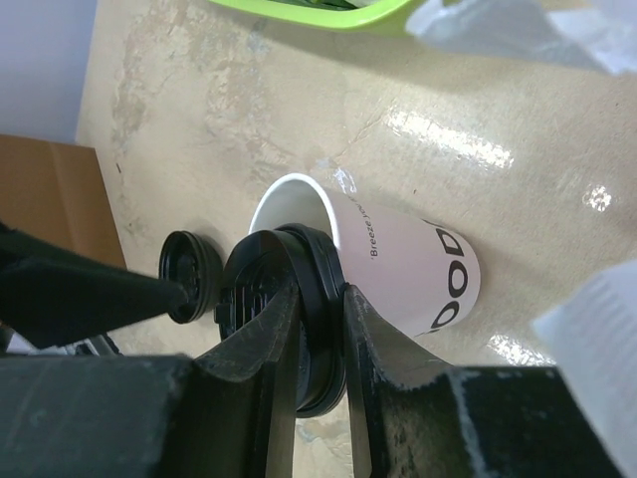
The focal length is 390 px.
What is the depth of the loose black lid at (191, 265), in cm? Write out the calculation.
Physical size ≈ 8.4 cm
Opposite edges: (191, 233), (191, 321)
Apparent size = 321 − 233 = 88 px
Depth = focal length × physical size / apparent size = 390 × 8.4 / 88 = 37.2 cm
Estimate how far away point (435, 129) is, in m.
0.251
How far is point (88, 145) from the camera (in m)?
0.562
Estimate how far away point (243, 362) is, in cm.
7.5
